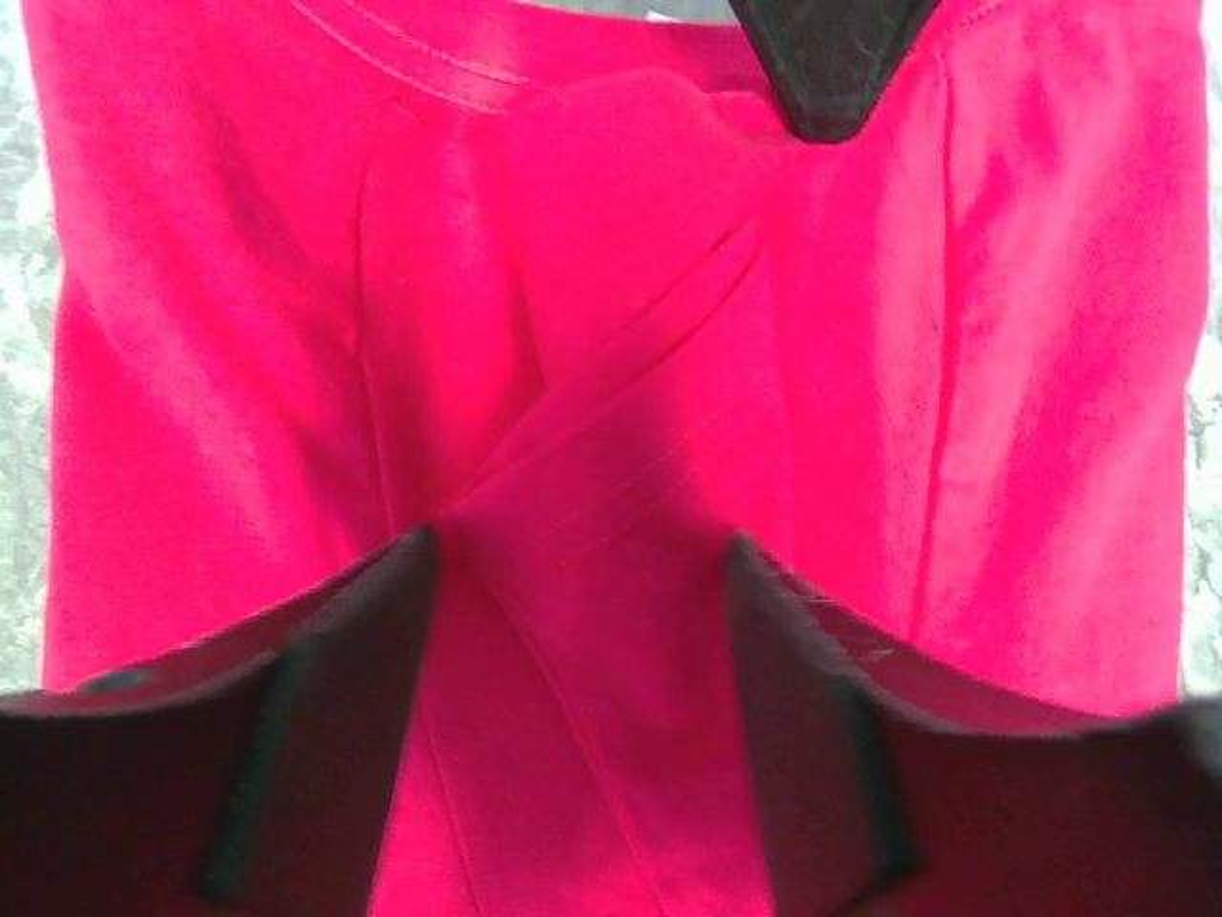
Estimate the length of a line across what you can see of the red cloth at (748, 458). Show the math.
True size ~ 23.9 cm
Edge pixels: (54, 458), (1182, 458)
Size in pixels = 1182 - 54 = 1128 px
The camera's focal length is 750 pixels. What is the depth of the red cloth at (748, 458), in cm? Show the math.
Distance from the camera = focal length * true size / size in pixels = 750 * 23.9 / 1128 = 15.9 cm
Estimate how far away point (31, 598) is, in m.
0.15
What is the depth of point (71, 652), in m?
0.14
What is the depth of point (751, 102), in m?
0.15
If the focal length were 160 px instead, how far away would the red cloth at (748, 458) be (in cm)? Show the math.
Distance from the camera = focal length * true size / size in pixels = 160 * 23.9 / 1128 = 3.4 cm
